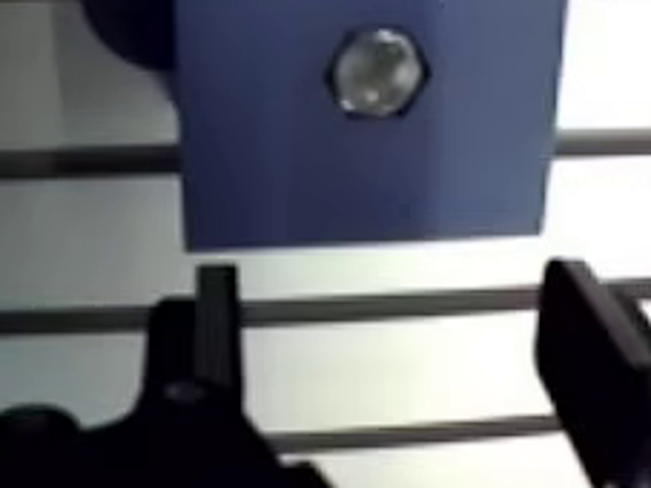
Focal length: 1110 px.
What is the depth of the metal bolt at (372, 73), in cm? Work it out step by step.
Physical span ≈ 1.8 cm
Edge pixels: (331, 73), (425, 73)
Span in the image = 425 - 331 = 94 px
Distance from the camera = focal length * physical span / span in the image = 1110 * 1.8 / 94 = 21.3 cm
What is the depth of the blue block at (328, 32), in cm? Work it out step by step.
Physical span ≈ 7.3 cm
Edge pixels: (175, 39), (564, 22)
Span in the image = sqrt((564 - 175)^2 + (39 - 22)^2) = 389 px
Distance from the camera = focal length * physical span / span in the image = 1110 * 7.3 / 389 = 20.8 cm
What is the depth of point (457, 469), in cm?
34.4
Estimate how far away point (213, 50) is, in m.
0.20
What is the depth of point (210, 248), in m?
0.22
